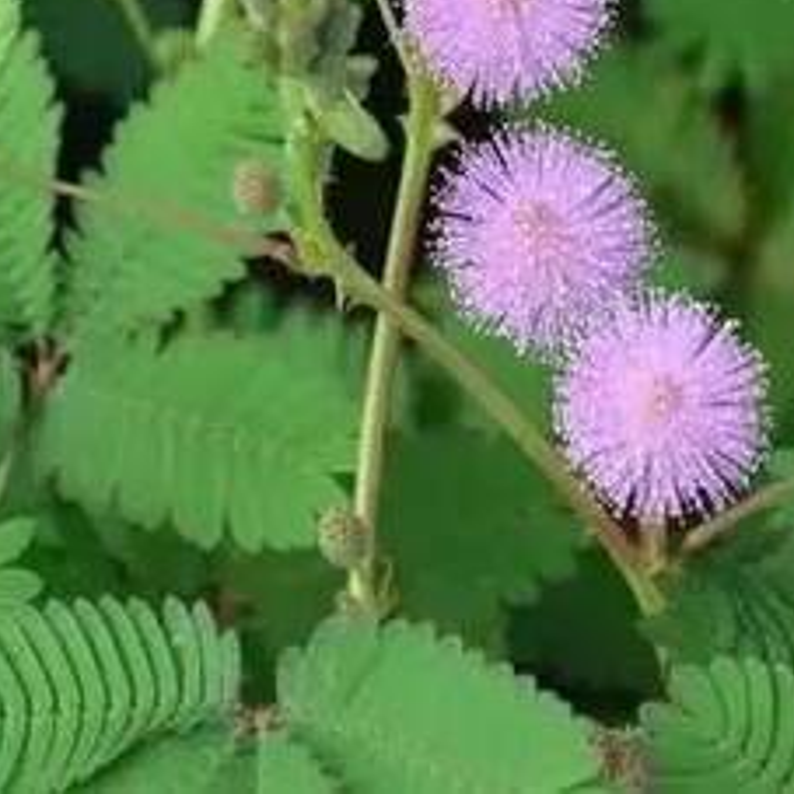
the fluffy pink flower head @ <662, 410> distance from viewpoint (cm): 41.3
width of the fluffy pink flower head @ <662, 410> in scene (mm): 19
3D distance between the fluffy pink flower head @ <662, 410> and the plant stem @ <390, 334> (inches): 1.3
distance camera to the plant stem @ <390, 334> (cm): 43.7
